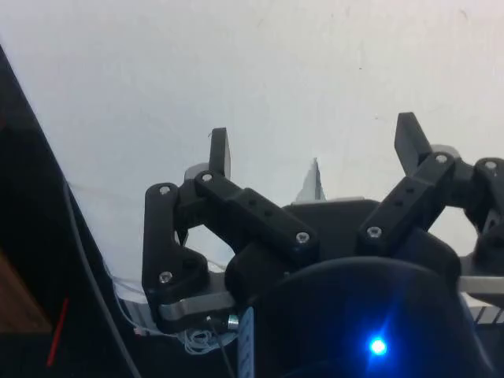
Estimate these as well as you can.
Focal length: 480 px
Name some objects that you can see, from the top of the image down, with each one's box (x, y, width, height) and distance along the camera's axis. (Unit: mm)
1. brown wooden board: [0, 250, 52, 83]; 1225 mm
2. red stick: [46, 297, 23, 70]; 1306 mm

